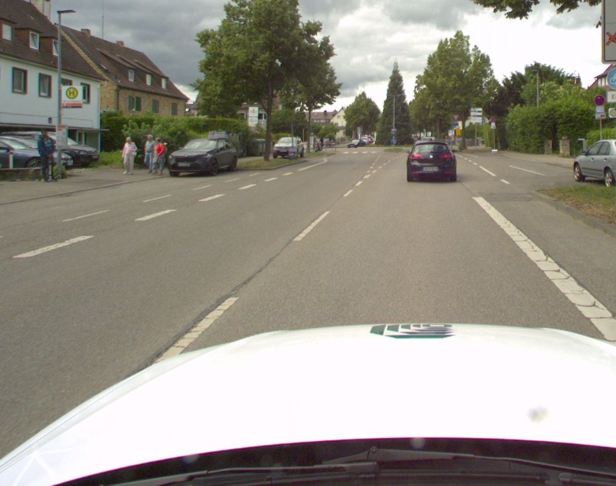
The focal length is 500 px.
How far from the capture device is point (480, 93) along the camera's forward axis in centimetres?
4324

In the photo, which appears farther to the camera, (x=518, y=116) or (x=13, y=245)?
(x=518, y=116)

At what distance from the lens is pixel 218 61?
26985mm

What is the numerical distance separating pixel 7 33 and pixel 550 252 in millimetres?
34684

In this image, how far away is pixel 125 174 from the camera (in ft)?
76.3

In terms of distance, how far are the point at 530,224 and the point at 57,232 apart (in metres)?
8.16

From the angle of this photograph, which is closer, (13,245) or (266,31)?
(13,245)

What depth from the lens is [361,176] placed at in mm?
19781

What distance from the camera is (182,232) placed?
914cm

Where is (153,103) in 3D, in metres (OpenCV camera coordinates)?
(-16.13, -14.91, 55.94)

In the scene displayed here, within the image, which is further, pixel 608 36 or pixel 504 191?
pixel 504 191

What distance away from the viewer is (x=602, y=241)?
6.62 metres

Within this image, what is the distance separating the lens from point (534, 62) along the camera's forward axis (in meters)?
40.8

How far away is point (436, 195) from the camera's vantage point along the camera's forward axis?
12842 mm

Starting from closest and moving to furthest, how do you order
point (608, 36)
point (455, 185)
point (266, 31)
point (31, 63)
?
point (608, 36), point (455, 185), point (266, 31), point (31, 63)

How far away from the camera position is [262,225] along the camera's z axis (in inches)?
365

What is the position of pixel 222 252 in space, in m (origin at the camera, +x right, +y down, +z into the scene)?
(-1.08, 0.08, 7.31)

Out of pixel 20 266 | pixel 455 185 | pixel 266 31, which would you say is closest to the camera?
pixel 20 266

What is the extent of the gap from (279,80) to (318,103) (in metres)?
15.1

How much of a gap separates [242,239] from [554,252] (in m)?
4.57

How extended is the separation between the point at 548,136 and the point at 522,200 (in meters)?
24.9

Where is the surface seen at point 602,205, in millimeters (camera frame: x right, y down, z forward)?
(5580, -595, 8701)

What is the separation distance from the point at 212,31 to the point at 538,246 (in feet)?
90.5
